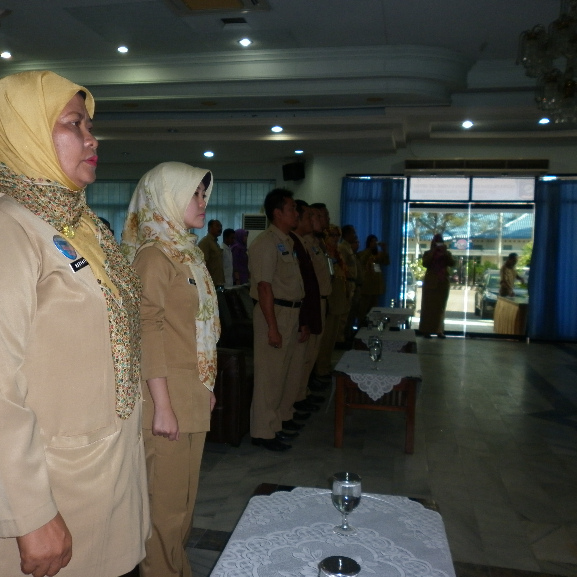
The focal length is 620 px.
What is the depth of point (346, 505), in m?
1.685
